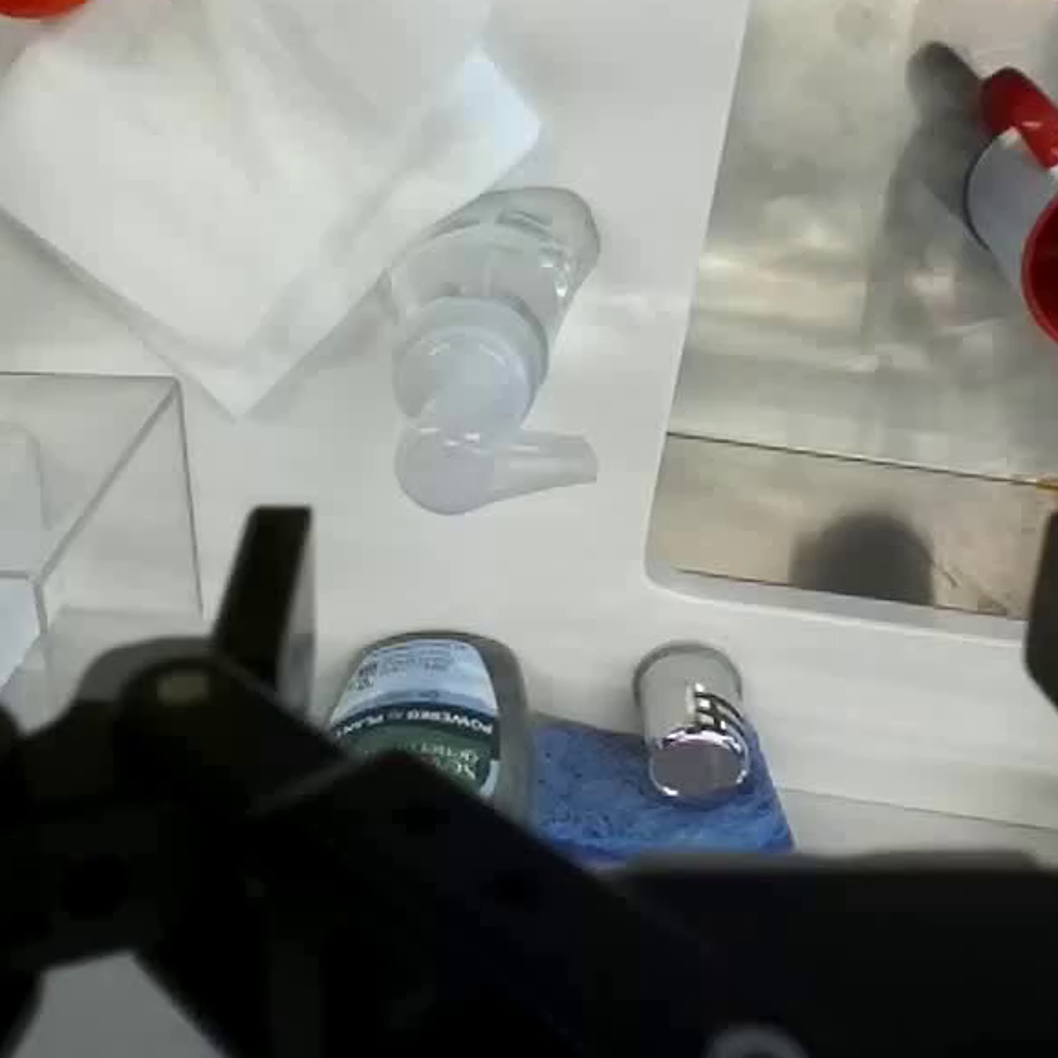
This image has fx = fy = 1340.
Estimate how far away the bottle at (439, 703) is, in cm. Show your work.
Physical size ≈ 8.2 cm
Opposite edges: (352, 668), (532, 740)
Size in pixels = sqrt((532 - 352)^2 + (740 - 668)^2) = 194 px
Depth = focal length * physical size / size in pixels = 1340 * 8.2 / 194 = 56.6 cm
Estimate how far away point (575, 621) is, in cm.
56.9
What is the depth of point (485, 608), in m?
0.570
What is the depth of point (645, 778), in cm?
55.7
